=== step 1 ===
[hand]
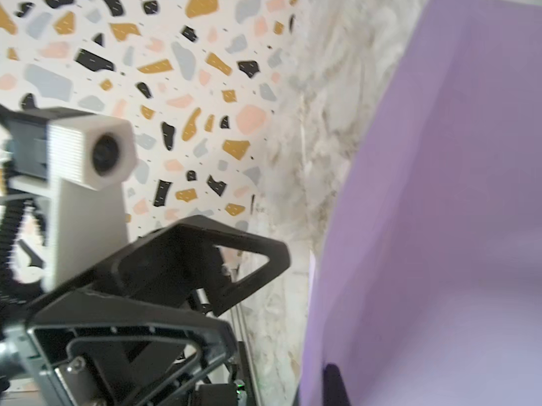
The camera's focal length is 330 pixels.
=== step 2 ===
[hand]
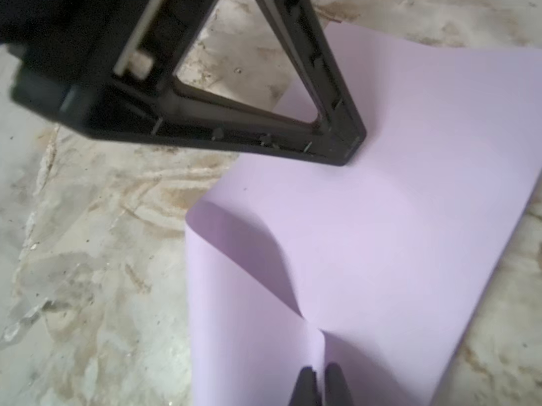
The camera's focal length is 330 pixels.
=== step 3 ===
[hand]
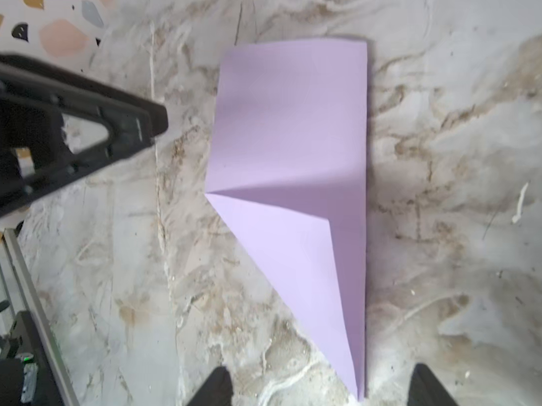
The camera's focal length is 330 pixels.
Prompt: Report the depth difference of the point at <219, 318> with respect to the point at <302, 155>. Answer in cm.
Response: about 4.7 centimetres

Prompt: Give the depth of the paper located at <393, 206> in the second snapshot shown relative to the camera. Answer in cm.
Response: about 10.5 centimetres

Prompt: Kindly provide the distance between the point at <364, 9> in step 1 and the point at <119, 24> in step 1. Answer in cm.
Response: about 46.9 centimetres

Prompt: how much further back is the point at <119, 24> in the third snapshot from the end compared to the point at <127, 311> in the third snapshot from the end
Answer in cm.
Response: about 46.5 centimetres

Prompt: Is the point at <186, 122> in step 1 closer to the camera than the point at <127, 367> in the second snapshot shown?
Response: nope

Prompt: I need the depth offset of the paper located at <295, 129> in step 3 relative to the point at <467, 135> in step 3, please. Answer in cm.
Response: about 5.4 centimetres

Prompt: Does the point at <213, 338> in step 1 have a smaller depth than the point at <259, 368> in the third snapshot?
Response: yep

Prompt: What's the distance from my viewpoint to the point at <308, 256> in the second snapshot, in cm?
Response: about 11.4 centimetres

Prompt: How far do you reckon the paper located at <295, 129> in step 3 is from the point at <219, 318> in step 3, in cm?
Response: about 13.9 centimetres

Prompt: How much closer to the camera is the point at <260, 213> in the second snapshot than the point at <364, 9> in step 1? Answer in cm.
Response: 19.1 centimetres

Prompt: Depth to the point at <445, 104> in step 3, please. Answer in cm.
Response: about 17.1 centimetres

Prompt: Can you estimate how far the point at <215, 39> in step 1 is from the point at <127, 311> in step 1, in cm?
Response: about 59.4 centimetres

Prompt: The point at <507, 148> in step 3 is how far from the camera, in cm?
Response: about 14.6 centimetres

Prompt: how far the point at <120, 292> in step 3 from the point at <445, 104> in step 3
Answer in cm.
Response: about 32.6 centimetres

